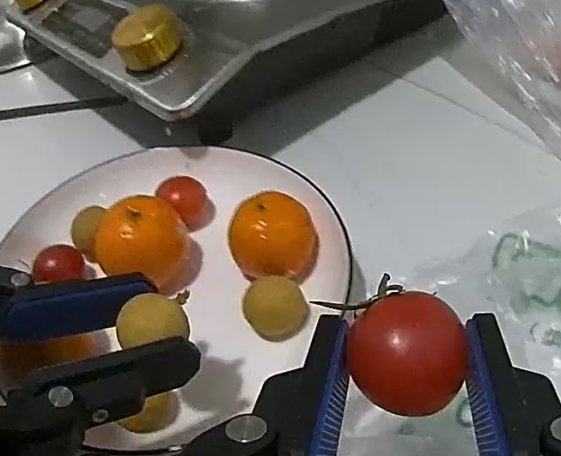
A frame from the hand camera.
Q1. Report the depth value at pixel column 148, row 370.
a. 6.0 inches
b. 22.9 inches
c. 11.7 inches
d. 3.1 inches
A1. a.

Q2. Give me the depth of pixel column 185, row 408.
a. 38.0 inches
b. 82.7 inches
c. 17.4 inches
d. 8.0 inches
A2. d.

Q3. What distance separates pixel column 497, row 222 from the camera?
a. 10.9 inches
b. 15.4 inches
A3. a.

Q4. In this picture, how far from the camera is pixel column 156, row 304?
a. 12.7 inches
b. 6.7 inches
A4. b.

Q5. How far is pixel column 148, row 370 to pixel column 497, row 222?
a. 32.5 inches
b. 8.2 inches
c. 16.3 inches
A5. b.

Q6. How much is the distance from pixel column 185, row 408 to pixel column 245, row 258?
a. 5.4 inches
b. 19.7 inches
c. 2.8 inches
d. 10.3 inches
A6. c.

Q7. I want to know how far pixel column 405, row 306 is from pixel column 401, row 35.
a. 4.2 inches
b. 8.1 inches
c. 15.4 inches
A7. c.

